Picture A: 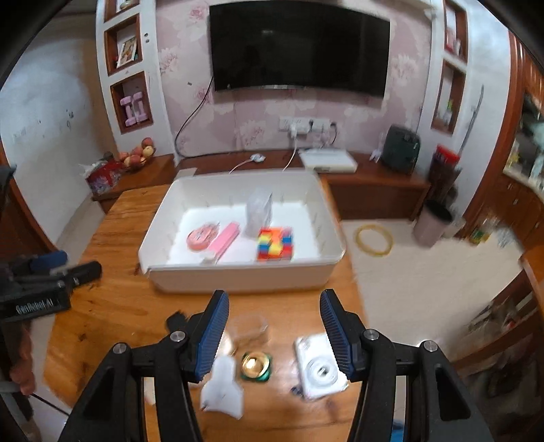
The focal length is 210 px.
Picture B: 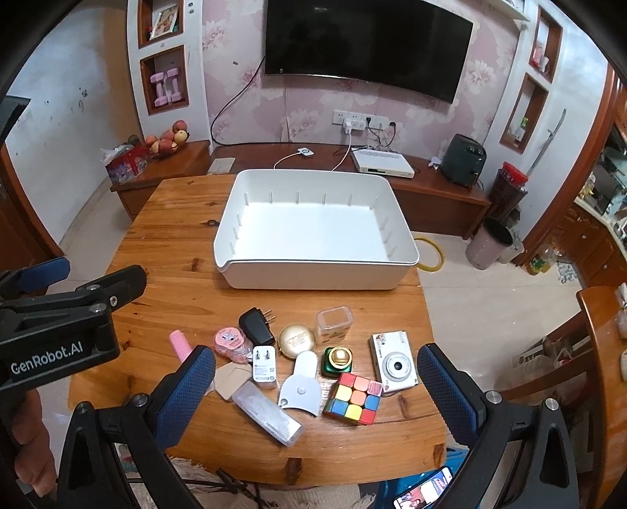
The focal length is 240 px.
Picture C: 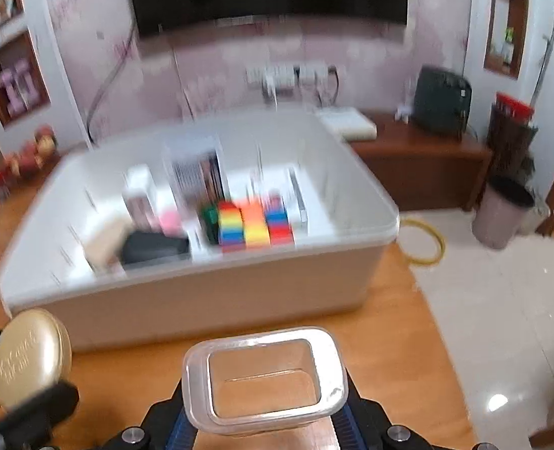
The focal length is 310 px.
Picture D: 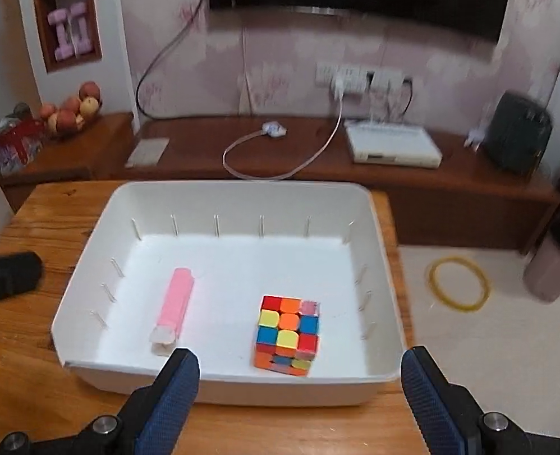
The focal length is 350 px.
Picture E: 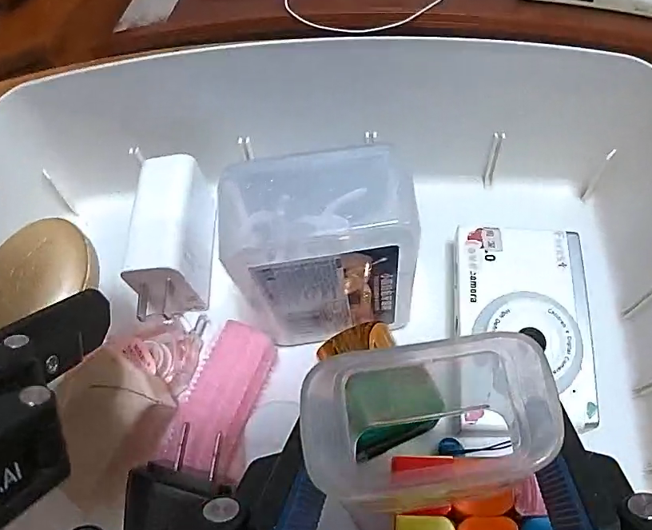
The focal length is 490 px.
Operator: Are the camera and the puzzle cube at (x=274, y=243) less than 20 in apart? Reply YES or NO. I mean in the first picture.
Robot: YES
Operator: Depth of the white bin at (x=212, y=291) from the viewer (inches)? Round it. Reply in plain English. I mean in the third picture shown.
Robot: The white bin at (x=212, y=291) sits about 7 in away.
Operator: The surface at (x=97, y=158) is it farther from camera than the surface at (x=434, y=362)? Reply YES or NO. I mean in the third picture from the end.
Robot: YES
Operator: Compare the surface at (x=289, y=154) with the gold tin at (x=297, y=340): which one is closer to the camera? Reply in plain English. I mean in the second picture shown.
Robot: The gold tin at (x=297, y=340) is in front.
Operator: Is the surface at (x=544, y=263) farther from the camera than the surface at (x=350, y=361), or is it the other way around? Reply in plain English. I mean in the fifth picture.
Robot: My answer is the surface at (x=544, y=263).
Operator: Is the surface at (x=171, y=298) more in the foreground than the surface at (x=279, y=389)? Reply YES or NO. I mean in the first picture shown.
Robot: NO
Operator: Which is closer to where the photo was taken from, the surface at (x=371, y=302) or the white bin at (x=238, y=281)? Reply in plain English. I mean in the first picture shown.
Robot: The white bin at (x=238, y=281).
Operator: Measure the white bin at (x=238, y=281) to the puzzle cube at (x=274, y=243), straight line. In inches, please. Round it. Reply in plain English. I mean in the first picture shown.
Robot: Straight line: 3 in.
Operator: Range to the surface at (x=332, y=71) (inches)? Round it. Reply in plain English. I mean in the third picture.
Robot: It's 49 in away.
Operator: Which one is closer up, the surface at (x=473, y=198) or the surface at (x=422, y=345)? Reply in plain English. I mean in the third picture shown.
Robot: The surface at (x=422, y=345) is closer to the camera.
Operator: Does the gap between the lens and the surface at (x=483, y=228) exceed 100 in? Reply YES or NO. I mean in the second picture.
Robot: NO
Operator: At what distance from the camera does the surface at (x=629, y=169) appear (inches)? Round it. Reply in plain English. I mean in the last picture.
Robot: Somewhere near 7 in.
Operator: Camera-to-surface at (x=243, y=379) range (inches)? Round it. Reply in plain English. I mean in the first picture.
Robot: Estimated at 9 in.
